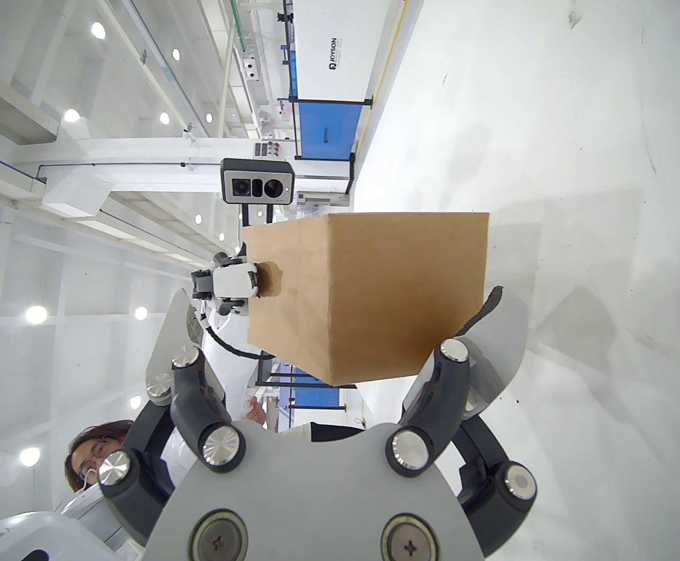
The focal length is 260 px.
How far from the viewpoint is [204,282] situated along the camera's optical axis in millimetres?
186

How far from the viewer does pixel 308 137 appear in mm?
3198

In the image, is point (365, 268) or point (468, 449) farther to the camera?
point (365, 268)

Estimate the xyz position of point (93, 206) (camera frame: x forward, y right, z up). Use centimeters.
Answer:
(313.5, -300.7, 81.3)

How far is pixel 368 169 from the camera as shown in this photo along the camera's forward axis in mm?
610

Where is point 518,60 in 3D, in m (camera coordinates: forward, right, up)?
(0.146, 0.121, 0.134)

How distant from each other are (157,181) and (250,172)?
13.466 feet

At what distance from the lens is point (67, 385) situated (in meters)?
3.32

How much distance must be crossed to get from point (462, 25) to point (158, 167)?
411.4 cm

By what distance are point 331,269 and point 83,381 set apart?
5.21m

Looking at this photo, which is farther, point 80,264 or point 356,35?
point 80,264

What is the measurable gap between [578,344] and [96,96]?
5.01m

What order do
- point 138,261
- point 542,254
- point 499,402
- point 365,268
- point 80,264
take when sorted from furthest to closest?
1. point 138,261
2. point 80,264
3. point 499,402
4. point 542,254
5. point 365,268

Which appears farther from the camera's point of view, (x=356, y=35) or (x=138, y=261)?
(x=138, y=261)

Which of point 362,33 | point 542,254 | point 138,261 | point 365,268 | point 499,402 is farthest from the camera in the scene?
point 138,261

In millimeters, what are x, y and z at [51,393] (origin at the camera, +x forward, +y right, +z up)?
(3126, -3714, -1667)

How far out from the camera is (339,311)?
10.7 cm

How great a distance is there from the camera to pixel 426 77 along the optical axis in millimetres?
291

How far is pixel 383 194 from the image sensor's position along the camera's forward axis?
0.48 metres

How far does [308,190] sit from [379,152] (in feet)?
11.39

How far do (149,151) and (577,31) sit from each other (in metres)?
4.29

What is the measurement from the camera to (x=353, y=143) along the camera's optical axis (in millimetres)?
3207

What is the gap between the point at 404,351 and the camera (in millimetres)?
116
